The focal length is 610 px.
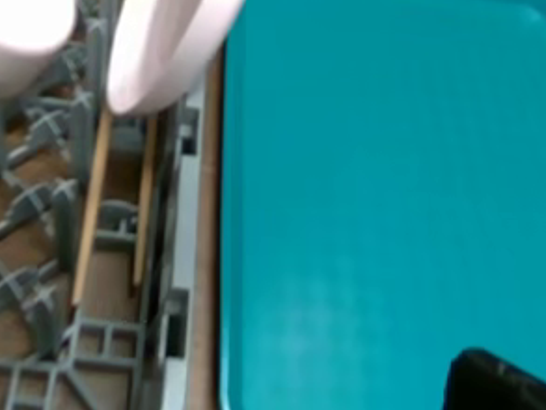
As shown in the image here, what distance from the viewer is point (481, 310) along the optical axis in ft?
1.337

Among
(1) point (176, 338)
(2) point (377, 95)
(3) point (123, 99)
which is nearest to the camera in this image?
(1) point (176, 338)

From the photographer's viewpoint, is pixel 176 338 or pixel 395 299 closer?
pixel 176 338

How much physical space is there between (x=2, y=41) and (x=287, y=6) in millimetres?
259

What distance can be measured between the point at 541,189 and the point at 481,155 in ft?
0.148

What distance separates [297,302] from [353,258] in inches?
1.96

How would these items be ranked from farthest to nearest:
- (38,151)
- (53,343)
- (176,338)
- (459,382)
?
(38,151) → (53,343) → (176,338) → (459,382)

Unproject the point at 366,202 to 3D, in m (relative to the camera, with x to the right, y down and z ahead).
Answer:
(0.059, -0.003, 0.422)

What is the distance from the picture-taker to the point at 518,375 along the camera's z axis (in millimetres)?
90

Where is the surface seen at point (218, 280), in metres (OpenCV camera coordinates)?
(-0.033, 0.045, 0.367)

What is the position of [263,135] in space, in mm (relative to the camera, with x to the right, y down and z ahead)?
(-8, -49, 425)

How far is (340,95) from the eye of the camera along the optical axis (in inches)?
18.17

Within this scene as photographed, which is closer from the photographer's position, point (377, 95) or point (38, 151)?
point (38, 151)

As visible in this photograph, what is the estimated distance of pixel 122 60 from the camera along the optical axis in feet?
1.209

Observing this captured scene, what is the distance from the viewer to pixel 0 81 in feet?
1.047

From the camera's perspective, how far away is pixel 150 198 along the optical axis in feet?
1.141

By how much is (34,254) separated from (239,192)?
0.135m

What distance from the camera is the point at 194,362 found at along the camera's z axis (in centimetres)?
34.2

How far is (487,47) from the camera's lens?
20.74 inches

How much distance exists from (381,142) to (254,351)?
182mm

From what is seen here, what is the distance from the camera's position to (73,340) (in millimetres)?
314

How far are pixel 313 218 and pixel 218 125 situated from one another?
0.091 m

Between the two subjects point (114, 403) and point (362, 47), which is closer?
point (114, 403)
